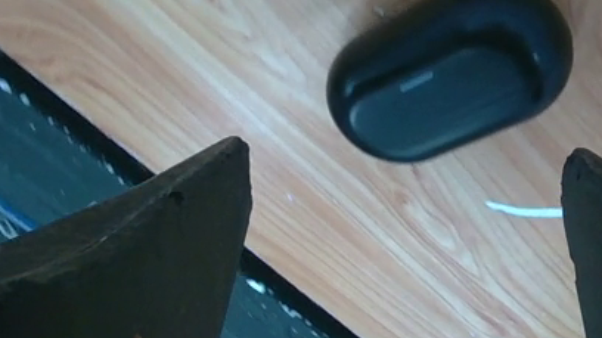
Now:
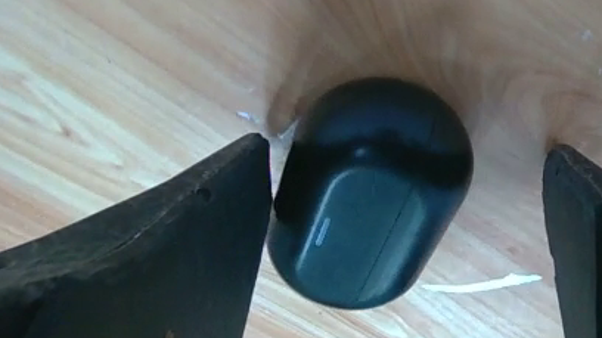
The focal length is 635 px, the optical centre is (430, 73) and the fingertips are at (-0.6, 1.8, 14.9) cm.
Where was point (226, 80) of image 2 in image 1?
out of view
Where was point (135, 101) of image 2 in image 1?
out of view
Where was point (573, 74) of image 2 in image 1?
out of view
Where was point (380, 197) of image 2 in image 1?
[479, 74]
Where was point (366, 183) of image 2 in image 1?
[471, 58]
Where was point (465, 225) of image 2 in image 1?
[535, 141]
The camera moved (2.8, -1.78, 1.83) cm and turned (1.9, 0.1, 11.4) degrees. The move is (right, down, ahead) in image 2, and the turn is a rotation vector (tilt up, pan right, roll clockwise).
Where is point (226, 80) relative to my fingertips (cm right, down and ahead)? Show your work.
Same point in image 1: out of view, so can't triangulate
Depth ≈ 14.5 cm
Right of the camera = (x - centre x) * depth / focal length = (226 - 430) * 14.5 / 635 = -4.7 cm
Down from the camera = (y - centre y) * depth / focal length = (80 - 73) * 14.5 / 635 = 0.2 cm
Offset = (right, down, depth) - fingertips = (-4.7, 0.2, 14.5) - (-0.6, 1.8, 14.9) = (-4.1, -1.6, -0.4) cm
Between the fingers? maybe
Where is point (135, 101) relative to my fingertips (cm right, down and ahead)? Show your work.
Same point in image 1: out of view, so can't triangulate
Depth ≈ 15.1 cm
Right of the camera = (x - centre x) * depth / focal length = (135 - 430) * 15.1 / 635 = -7.0 cm
Down from the camera = (y - centre y) * depth / focal length = (101 - 73) * 15.1 / 635 = 0.7 cm
Offset = (right, down, depth) - fingertips = (-7.0, 0.7, 15.1) - (-0.6, 1.8, 14.9) = (-6.4, -1.1, 0.2) cm
Between the fingers? no
